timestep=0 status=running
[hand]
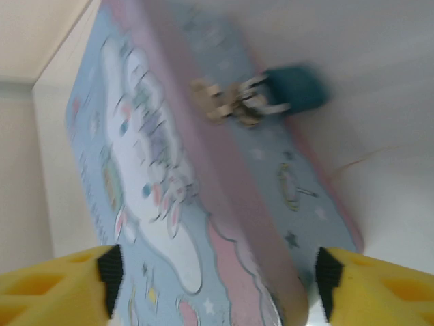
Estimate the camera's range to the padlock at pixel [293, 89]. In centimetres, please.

12.8

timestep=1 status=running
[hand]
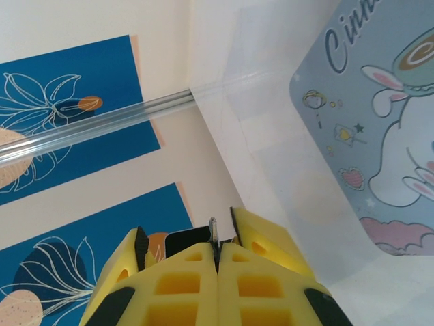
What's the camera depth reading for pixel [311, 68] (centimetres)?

16.5

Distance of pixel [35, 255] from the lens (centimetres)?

63.1

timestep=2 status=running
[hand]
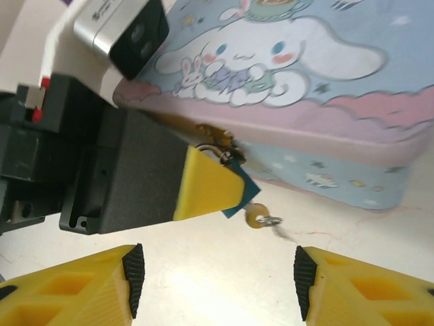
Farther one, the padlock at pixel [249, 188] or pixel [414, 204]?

pixel [414, 204]

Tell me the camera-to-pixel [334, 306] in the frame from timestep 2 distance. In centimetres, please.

6.5

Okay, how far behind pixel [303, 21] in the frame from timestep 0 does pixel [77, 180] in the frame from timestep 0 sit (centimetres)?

30.2

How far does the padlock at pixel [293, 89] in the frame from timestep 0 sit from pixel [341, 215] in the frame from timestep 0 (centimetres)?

6.5

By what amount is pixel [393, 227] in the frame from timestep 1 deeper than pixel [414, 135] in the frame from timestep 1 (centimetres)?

3.0

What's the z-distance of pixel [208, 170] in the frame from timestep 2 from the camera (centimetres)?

12.7

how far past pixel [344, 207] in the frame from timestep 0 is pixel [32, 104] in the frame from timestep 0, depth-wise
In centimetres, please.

54.9

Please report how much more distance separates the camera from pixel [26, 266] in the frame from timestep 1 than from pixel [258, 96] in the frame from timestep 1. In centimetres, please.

22.1

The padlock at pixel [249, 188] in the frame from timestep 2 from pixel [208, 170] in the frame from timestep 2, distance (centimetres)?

3.0

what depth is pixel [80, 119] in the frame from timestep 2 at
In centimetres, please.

11.1

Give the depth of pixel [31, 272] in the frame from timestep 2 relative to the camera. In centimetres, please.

33.8

